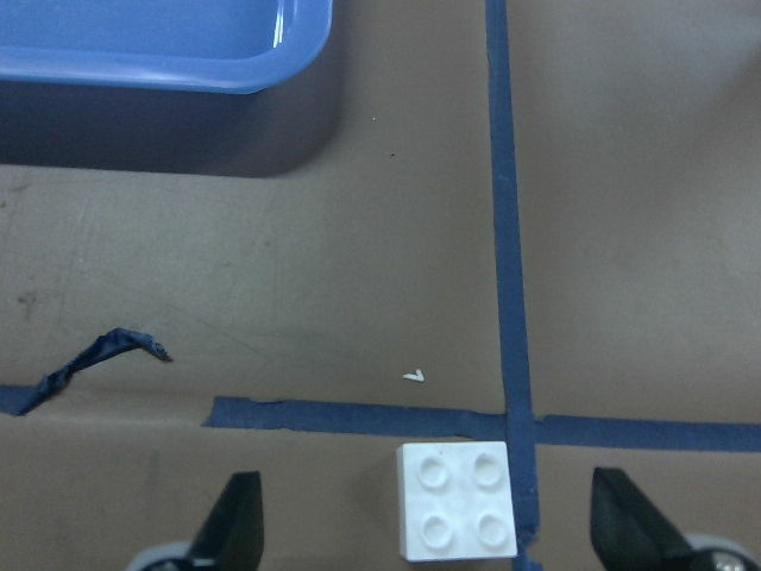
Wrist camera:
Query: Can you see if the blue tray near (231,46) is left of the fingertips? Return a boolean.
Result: True
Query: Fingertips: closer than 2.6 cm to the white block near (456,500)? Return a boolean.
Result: True
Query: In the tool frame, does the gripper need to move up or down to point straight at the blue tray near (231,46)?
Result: It's up in the gripper's frame.
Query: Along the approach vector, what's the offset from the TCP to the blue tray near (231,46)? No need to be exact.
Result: Around 9 cm forward.
